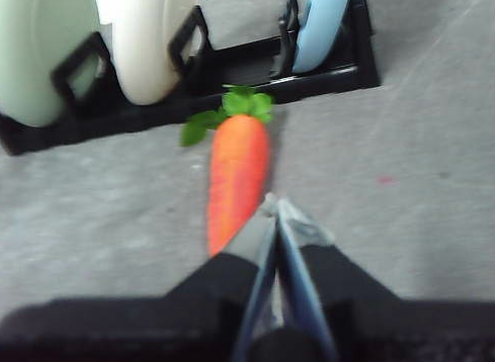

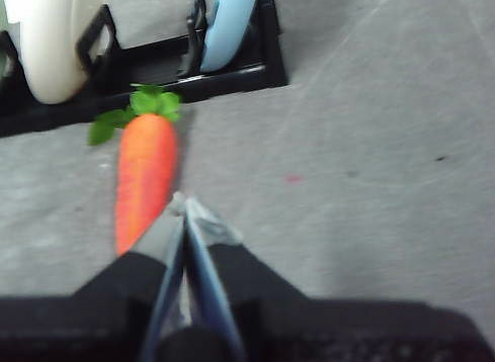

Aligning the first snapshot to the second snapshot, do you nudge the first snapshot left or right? left
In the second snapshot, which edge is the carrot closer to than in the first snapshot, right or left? left
